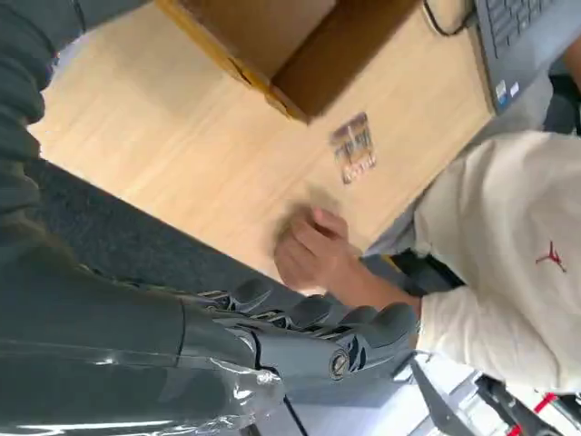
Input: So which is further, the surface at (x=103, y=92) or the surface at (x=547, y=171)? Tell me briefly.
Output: It's the surface at (x=547, y=171).
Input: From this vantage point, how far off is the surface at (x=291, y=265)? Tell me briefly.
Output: The camera is 47.9 centimetres from the surface at (x=291, y=265).
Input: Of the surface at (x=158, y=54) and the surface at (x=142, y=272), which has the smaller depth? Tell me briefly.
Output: The surface at (x=158, y=54) is nearer.
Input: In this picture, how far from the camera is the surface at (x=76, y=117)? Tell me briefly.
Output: 30.0 centimetres, roughly.
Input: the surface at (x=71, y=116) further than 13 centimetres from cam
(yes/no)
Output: yes
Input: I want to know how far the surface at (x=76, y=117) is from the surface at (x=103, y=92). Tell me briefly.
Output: Approximately 2.8 centimetres.
